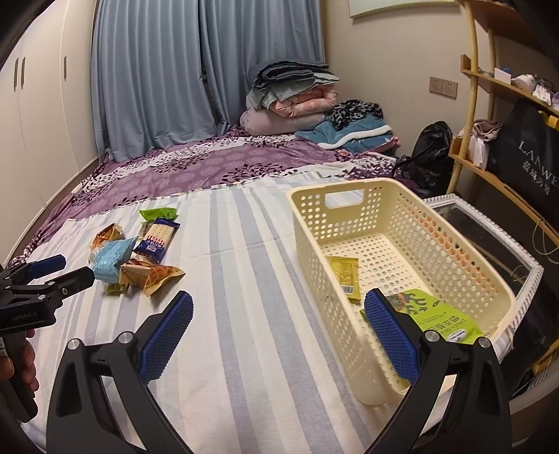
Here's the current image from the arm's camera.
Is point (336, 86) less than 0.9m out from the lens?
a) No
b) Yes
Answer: a
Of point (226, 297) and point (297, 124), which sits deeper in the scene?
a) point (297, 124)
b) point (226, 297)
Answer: a
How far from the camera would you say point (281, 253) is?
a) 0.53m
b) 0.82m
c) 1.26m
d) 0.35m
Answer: d
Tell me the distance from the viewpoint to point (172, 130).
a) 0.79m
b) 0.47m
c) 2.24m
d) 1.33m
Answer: d
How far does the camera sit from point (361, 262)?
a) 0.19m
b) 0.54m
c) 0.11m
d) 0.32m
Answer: d
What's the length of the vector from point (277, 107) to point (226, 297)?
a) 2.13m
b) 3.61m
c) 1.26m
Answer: c
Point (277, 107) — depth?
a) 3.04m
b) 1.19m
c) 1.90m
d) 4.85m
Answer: b
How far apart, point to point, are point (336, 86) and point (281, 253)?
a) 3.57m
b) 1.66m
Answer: b
